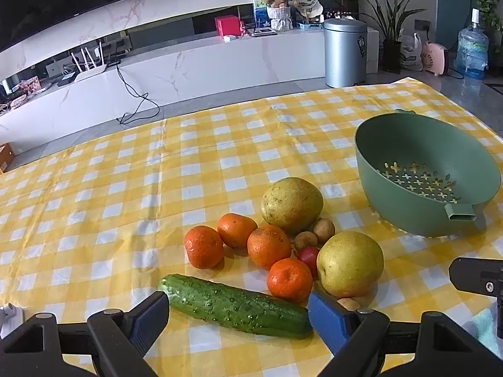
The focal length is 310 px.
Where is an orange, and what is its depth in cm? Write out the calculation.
Position in the image: (289, 279)
Edges: (269, 273), (312, 286)
Apparent size = √((312 − 269)² + (286 − 273)²) = 45 px
Real size ≈ 4.3 cm
Distance = focal length × real size / apparent size = 310 × 4.3 / 45 = 29.6 cm
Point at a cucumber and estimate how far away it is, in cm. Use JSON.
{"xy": [249, 312], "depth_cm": 26.0}
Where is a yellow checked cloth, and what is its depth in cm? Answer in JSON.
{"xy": [79, 232], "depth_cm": 41.3}
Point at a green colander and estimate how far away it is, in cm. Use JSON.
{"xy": [426, 175], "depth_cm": 40.4}
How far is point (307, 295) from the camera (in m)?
0.286
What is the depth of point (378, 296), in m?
0.287
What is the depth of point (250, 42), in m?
1.557
